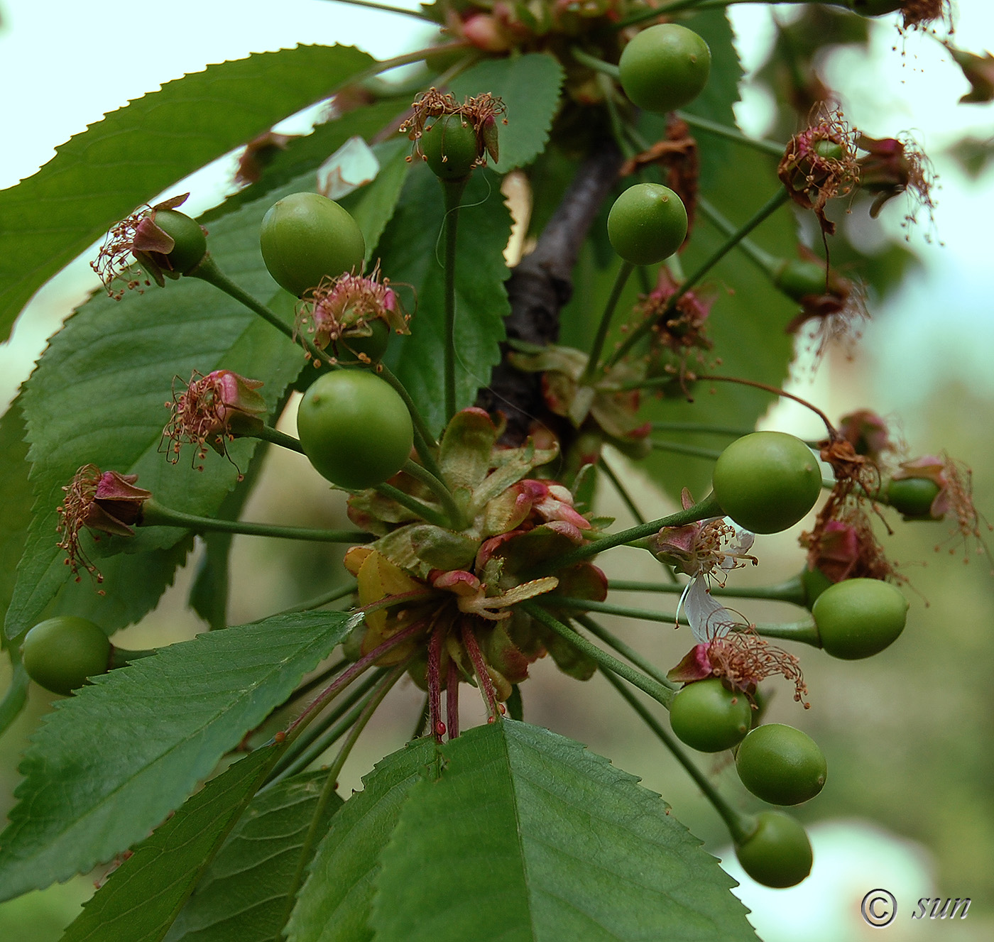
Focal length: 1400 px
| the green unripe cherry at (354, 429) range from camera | 99 millimeters |
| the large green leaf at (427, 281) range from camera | 140 millimeters |
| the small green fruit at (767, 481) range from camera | 104 millimeters |
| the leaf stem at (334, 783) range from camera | 123 millimeters |
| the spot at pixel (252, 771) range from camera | 114 millimeters |
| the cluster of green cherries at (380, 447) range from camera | 100 millimeters |
